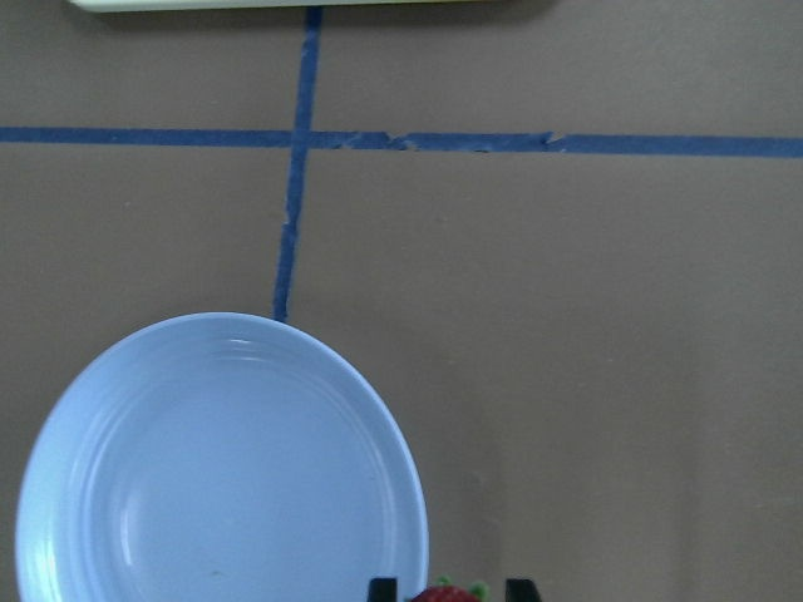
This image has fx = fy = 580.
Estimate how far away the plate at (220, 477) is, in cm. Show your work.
Physical size ~ 18.8 cm
Edge pixels: (30, 457), (412, 457)
Size in pixels = 412 - 30 = 382 px
Depth = focal length * physical size / size in pixels = 580 * 18.8 / 382 = 28.5 cm
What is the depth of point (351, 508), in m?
0.28
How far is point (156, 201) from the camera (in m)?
0.32
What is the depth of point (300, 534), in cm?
28.0
